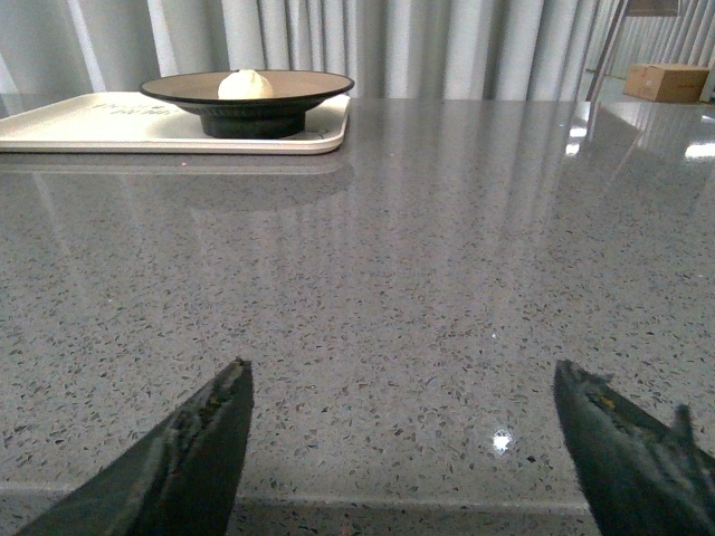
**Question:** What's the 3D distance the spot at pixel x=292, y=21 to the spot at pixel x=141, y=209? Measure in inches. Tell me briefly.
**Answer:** It's about 19 inches.

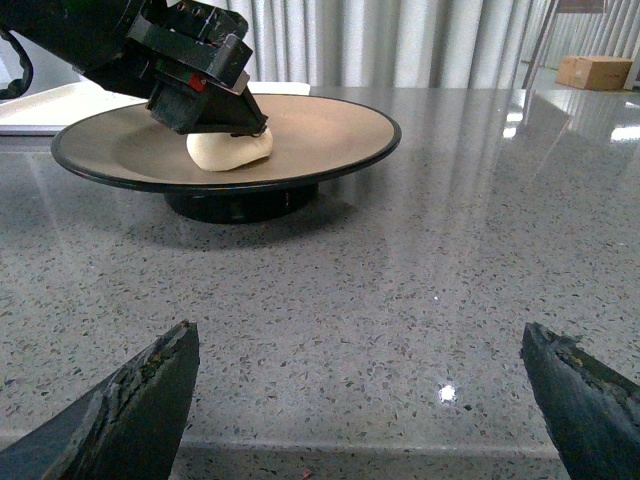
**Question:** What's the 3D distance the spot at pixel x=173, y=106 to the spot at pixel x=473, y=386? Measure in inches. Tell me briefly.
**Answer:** It's about 8 inches.

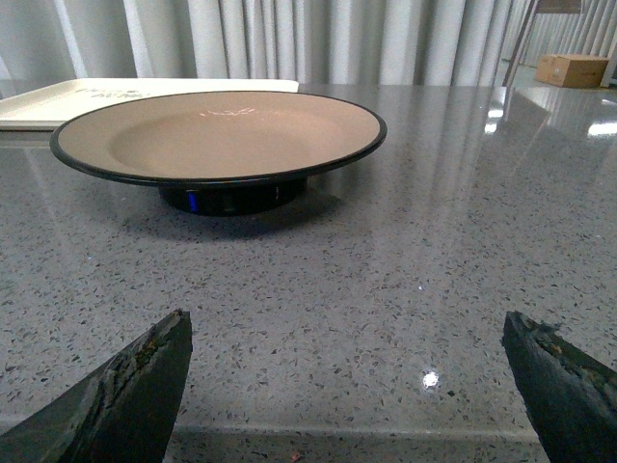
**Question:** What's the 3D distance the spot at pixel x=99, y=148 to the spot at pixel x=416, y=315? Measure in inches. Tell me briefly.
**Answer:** It's about 9 inches.

